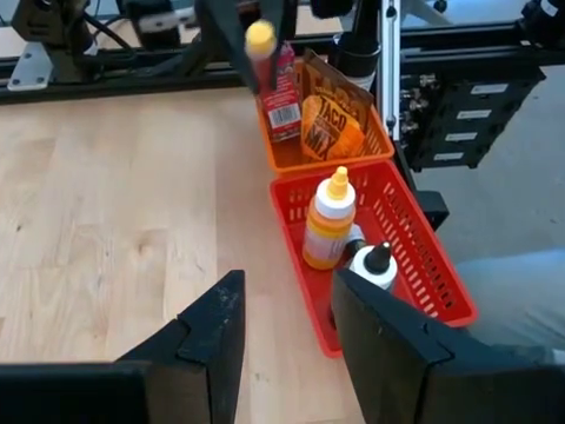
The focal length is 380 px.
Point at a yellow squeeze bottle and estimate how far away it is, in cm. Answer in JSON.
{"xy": [328, 220], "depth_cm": 27.4}
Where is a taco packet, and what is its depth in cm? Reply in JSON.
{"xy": [325, 124], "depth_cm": 35.0}
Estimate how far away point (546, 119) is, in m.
1.559
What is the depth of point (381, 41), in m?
0.405
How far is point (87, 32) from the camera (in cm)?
46.0
